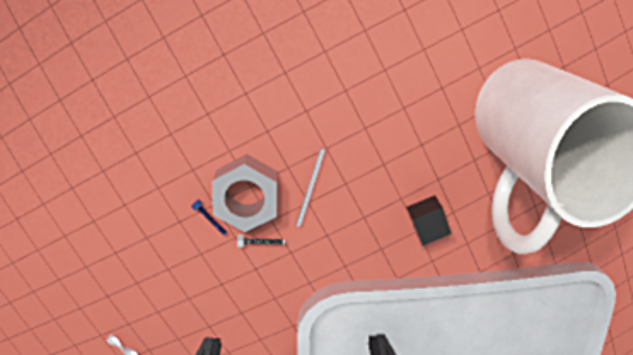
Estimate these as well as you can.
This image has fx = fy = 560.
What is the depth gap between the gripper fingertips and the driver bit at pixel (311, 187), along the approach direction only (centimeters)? ~18.0 cm
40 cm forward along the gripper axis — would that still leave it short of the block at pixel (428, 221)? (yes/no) No
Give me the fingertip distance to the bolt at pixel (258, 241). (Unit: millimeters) ~189 mm
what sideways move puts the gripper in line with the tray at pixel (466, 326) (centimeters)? 12.9 cm right
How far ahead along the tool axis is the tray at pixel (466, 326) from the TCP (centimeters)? ~17.7 cm
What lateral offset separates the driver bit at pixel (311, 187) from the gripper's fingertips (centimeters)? 1.2 cm right
